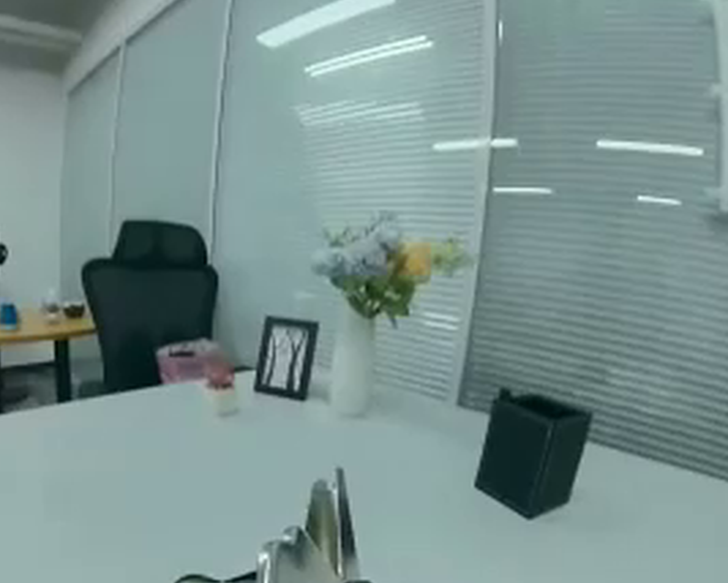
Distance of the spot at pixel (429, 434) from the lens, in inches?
~25.5 inches.

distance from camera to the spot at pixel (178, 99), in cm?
~180.5 centimetres.

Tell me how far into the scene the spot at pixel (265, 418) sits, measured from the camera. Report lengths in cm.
~63.8 centimetres.

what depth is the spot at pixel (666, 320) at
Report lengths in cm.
~79.6 centimetres.

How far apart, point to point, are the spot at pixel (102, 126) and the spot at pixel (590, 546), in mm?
~3060 millimetres.

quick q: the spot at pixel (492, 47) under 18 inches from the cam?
No.

